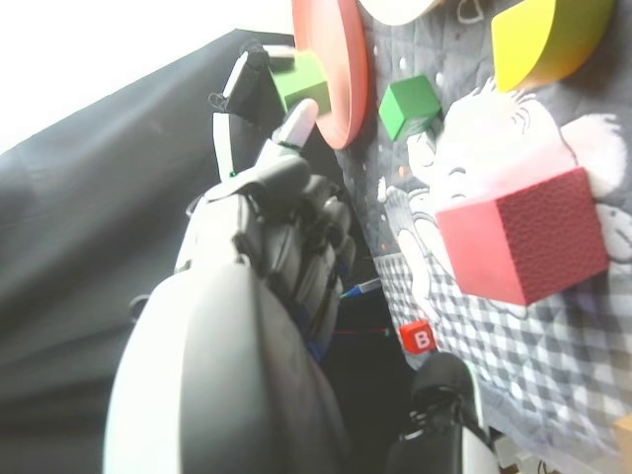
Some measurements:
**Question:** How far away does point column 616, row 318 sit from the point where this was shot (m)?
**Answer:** About 0.116 m

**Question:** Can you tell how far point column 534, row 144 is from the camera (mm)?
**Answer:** About 127 mm

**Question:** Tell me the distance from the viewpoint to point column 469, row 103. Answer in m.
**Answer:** About 0.155 m

